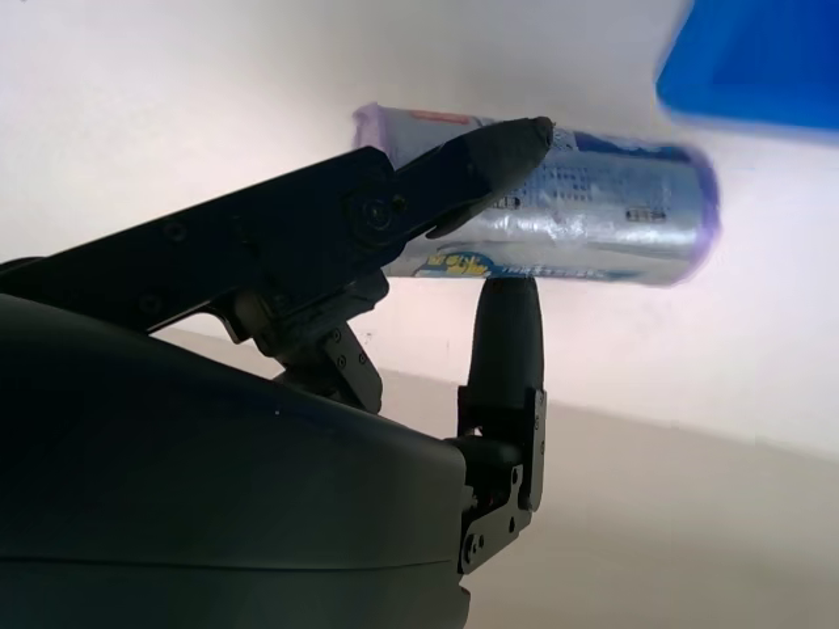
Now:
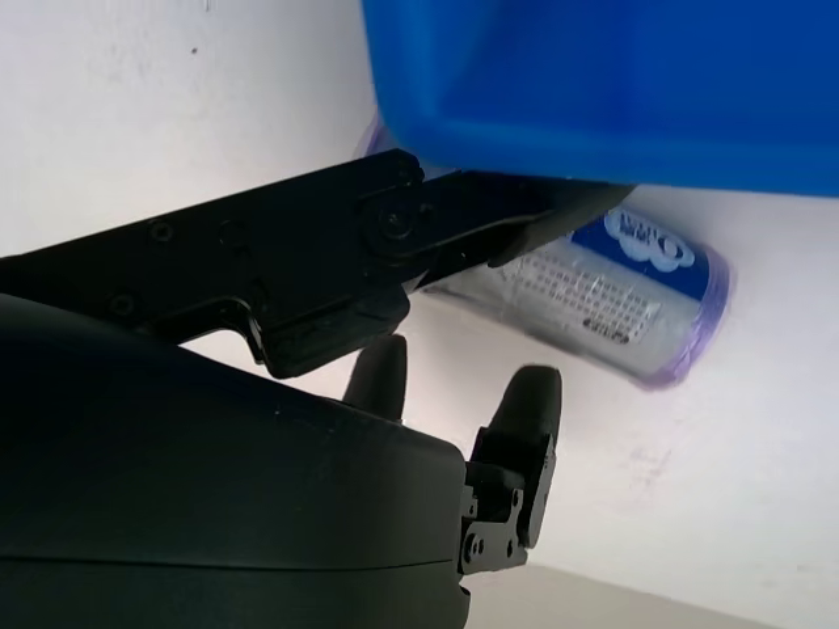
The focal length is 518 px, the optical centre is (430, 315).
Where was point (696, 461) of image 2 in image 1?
[696, 314]
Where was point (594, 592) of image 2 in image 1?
[571, 419]
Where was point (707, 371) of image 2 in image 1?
[733, 242]
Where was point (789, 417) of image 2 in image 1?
[786, 279]
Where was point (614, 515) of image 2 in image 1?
[608, 358]
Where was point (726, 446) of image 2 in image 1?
[726, 302]
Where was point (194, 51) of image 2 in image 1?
out of view
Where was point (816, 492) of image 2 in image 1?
[782, 335]
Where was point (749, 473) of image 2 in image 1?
[735, 323]
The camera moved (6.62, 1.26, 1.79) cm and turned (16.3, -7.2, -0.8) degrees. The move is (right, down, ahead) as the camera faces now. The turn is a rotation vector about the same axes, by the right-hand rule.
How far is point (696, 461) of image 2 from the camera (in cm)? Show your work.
In image 1: (696, 314)
Lens distortion: small
Without the rotation = (696, 314) rotated by (-16.3, 7.2, 0.8) degrees = (798, 477)
Shift in x = 798 − 696 = 102 px
Pixels from centre = 798 − 430 = 368 px
Depth = (focal length × move right − pixels from centre × move ahead) / shift = (518 × 6.62 − 368 × 1.79) / 102 = (3429.16 − 658.72) / 102 = 2770.44 / 102 = 27.2 cm
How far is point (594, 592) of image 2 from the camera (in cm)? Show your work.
In image 1: (571, 419)
Lens distortion: small
Without the rotation = (571, 419) rotated by (-16.3, 7.2, 0.8) degrees = (662, 599)
Shift in x = 662 − 594 = 68 px
Pixels from centre = 662 − 430 = 232 px
Depth = (focal length × move right − pixels from centre × move ahead) / shift = (518 × 6.62 − 232 × 1.79) / 68 = (3429.16 − 415.28) / 68 = 3013.88 / 68 = 44.3 cm
